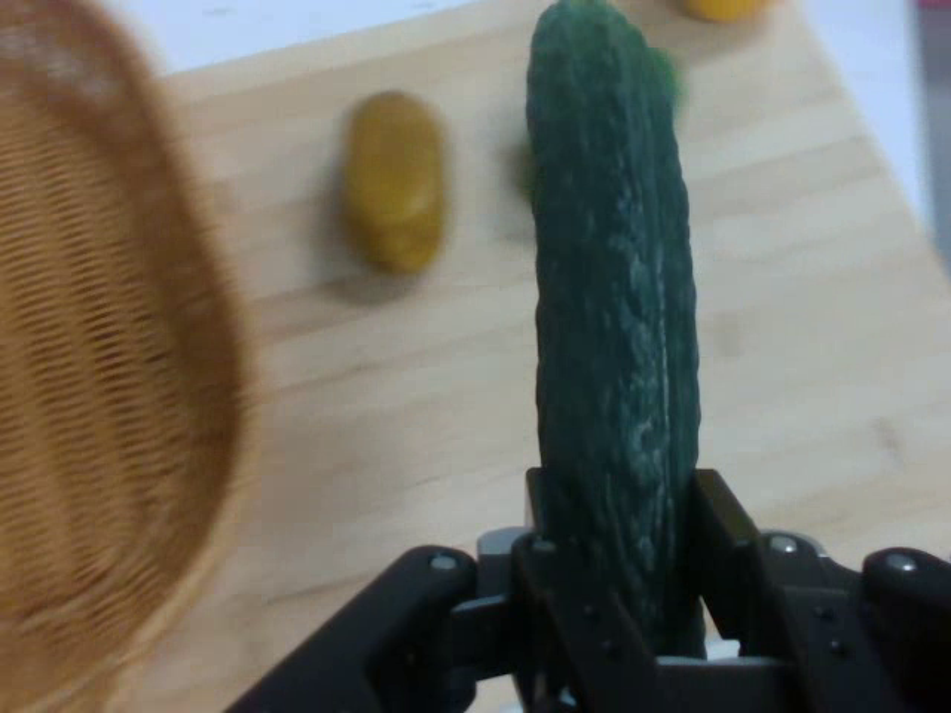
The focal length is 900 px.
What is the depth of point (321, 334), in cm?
43.5
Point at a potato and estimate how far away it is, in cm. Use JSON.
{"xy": [396, 181], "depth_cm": 40.2}
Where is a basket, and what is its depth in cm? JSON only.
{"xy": [106, 430], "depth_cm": 41.2}
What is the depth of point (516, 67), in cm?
48.6
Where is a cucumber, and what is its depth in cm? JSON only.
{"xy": [612, 311], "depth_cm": 16.0}
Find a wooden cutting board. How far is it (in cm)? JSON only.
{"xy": [418, 403], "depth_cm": 42.6}
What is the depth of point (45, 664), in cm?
37.0
